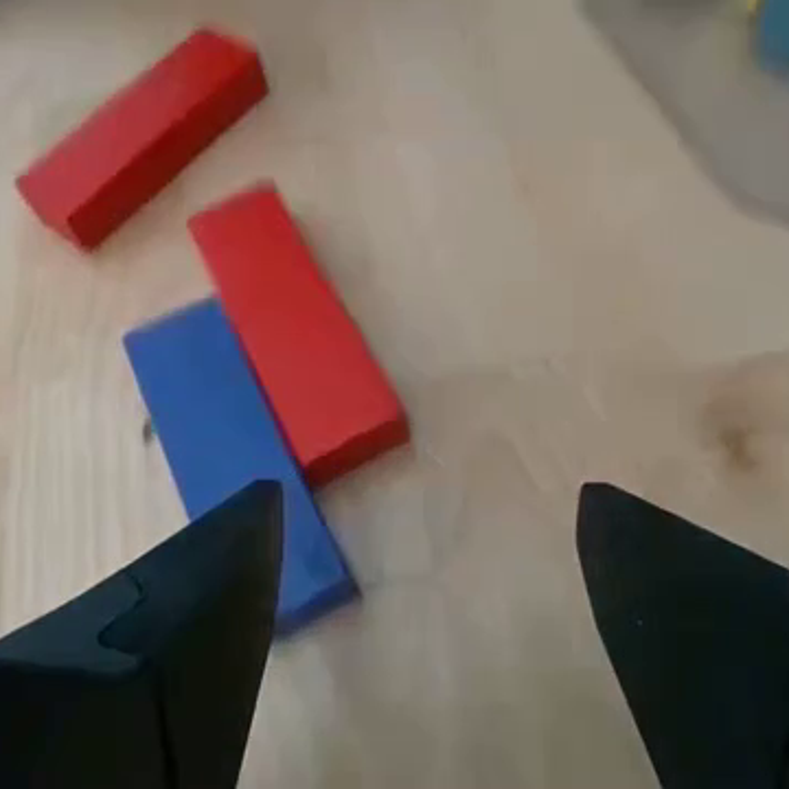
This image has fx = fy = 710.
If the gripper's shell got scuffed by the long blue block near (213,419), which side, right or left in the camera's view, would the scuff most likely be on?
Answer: left
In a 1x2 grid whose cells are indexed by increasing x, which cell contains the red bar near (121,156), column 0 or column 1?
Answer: column 0
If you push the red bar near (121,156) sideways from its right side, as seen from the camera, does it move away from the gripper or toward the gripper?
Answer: away from the gripper
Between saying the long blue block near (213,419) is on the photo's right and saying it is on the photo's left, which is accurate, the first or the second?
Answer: the second
